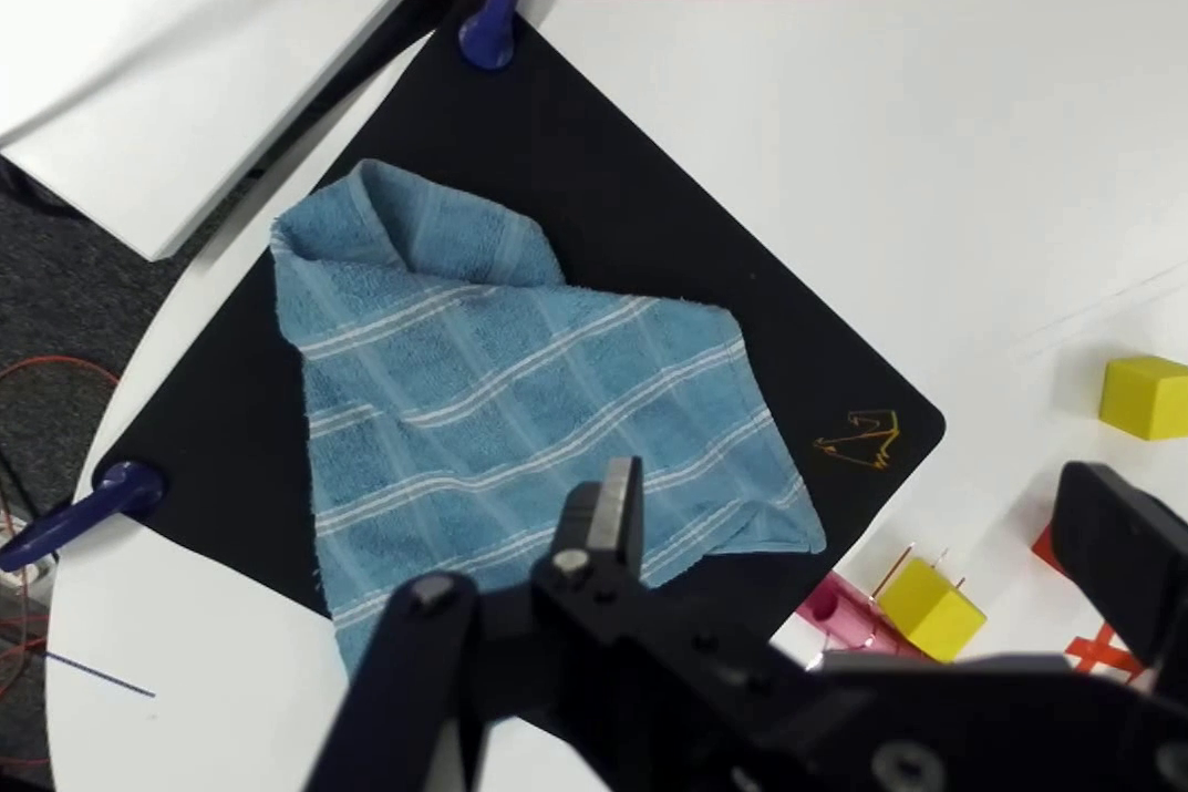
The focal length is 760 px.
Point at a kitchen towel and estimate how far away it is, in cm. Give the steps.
Position in the image: (494, 374)
Opposite edges: (309, 428), (734, 320)
Size in pixels = √((734 − 309)² + (428 − 320)²) = 439 px
Actual size ≈ 27.0 cm
Distance = focal length × actual size ÷ size in pixels = 760 × 27.0 ÷ 439 = 46.7 cm
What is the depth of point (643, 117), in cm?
45.6
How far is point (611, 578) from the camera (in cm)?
10.8
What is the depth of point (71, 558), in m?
0.455
